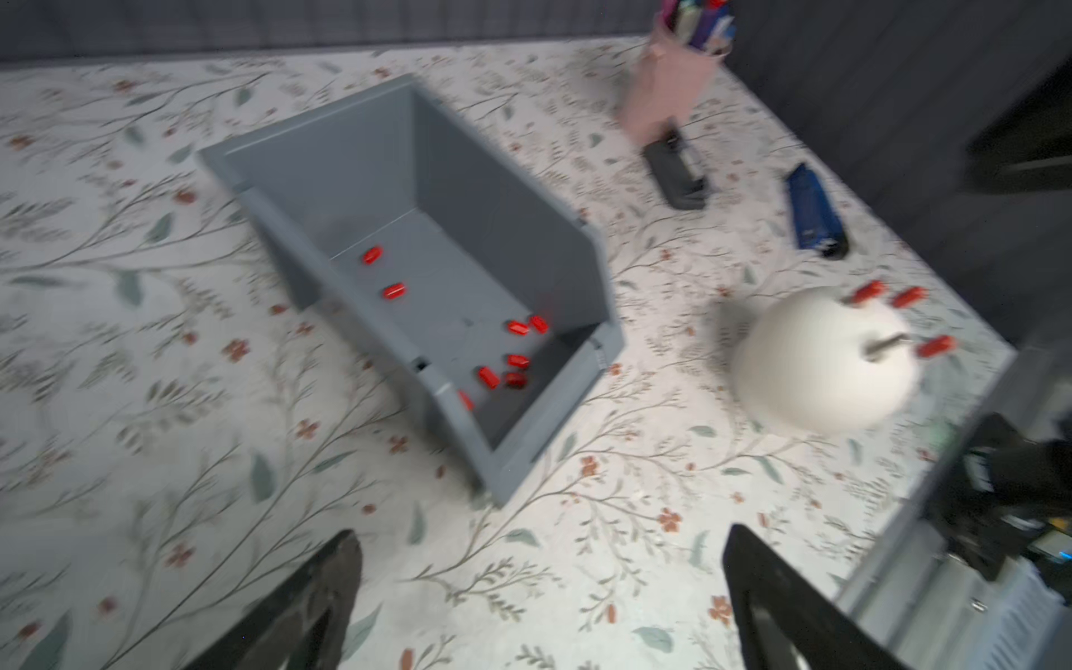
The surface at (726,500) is 0.0 cm above the table.
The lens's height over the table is 29.2 cm.
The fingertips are 18.7 cm off the table.
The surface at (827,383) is 8.4 cm above the table.
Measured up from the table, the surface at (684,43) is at 11.0 cm.
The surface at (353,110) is 11.5 cm above the table.
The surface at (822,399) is 7.4 cm above the table.
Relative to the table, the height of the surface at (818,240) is 1.9 cm.
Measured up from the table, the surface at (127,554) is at 0.0 cm.
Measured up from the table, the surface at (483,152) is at 11.0 cm.
